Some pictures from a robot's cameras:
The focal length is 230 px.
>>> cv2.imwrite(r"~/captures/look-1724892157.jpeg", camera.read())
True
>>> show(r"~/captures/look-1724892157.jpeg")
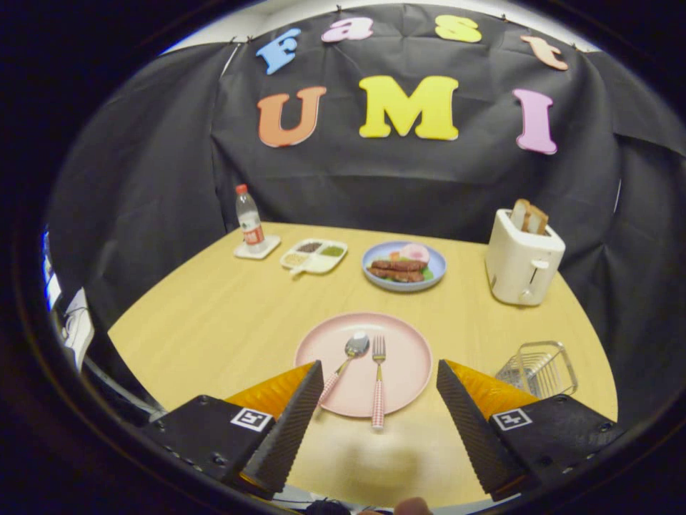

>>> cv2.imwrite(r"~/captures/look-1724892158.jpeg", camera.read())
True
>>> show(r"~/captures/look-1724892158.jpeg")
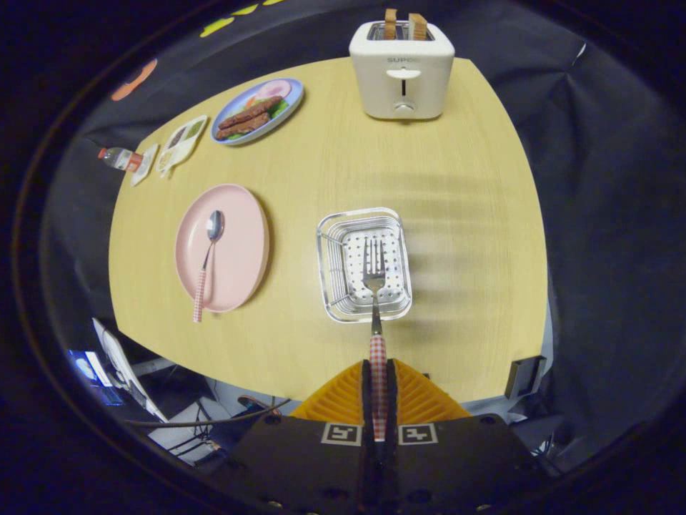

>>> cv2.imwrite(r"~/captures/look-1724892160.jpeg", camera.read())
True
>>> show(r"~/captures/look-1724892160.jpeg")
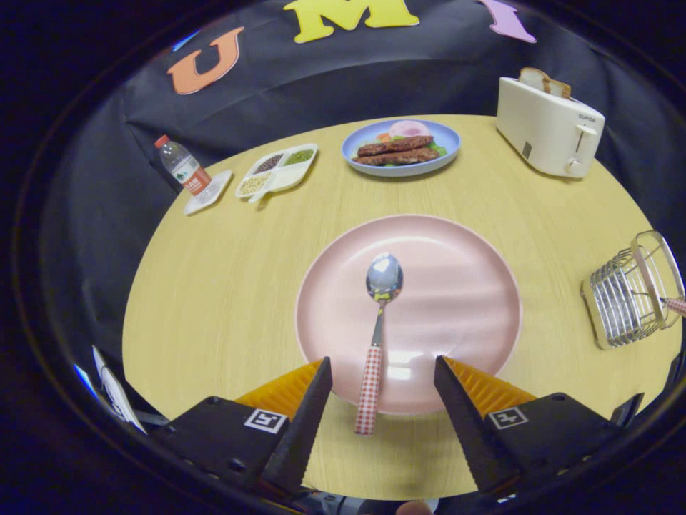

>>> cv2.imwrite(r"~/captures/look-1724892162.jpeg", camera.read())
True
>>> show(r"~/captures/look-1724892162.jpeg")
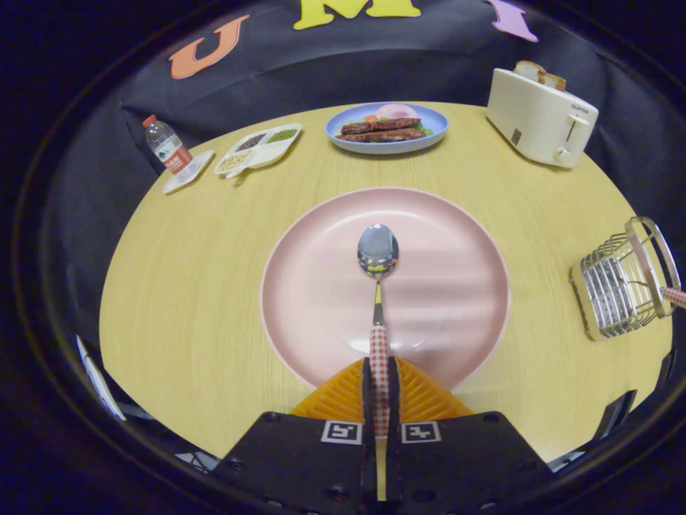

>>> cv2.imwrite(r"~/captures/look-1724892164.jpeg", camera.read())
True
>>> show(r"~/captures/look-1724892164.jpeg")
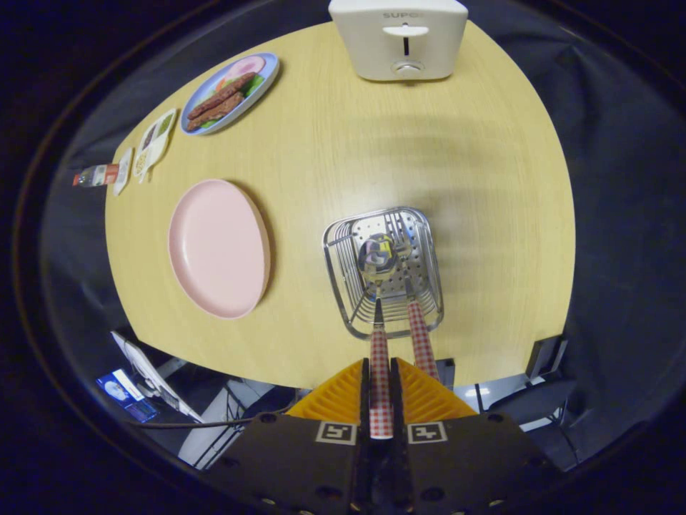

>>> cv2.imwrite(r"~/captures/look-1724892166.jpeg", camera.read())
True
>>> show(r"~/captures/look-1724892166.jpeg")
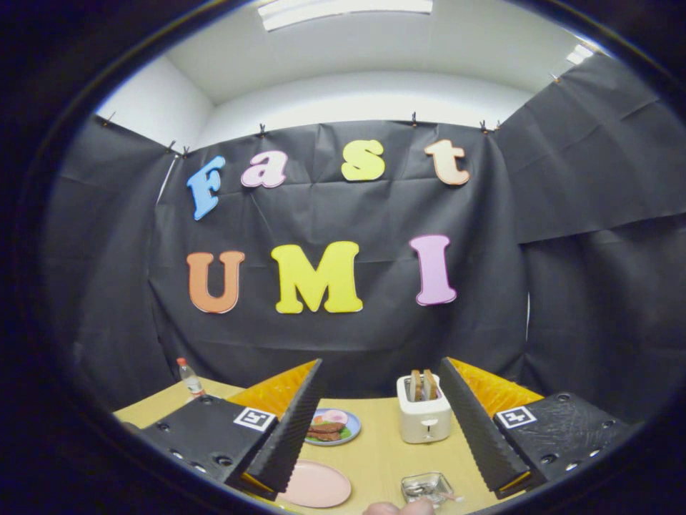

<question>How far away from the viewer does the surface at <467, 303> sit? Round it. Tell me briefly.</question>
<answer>About 79 centimetres from the camera.</answer>
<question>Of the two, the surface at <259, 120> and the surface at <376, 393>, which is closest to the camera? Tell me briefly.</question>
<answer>Should be the surface at <376, 393>.</answer>
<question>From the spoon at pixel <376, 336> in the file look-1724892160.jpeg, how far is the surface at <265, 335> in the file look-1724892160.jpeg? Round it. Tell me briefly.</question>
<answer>Just about 12 centimetres.</answer>
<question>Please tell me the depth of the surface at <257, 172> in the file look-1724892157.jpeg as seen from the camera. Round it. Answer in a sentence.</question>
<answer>The surface at <257, 172> in the file look-1724892157.jpeg sits about 86 centimetres away.</answer>
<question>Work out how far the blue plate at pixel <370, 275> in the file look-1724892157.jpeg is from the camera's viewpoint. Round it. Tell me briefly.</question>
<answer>Looks like 48 centimetres.</answer>
